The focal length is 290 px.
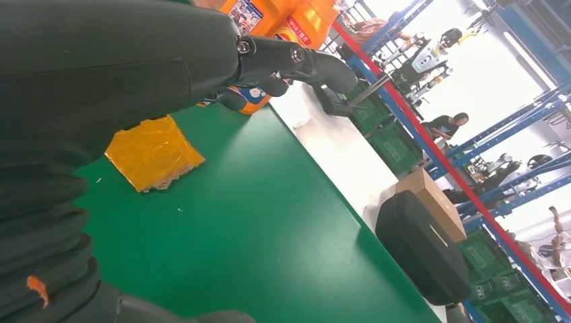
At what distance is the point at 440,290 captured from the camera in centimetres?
69.0

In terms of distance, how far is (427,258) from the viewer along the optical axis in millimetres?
695

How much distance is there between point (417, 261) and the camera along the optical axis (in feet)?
2.281
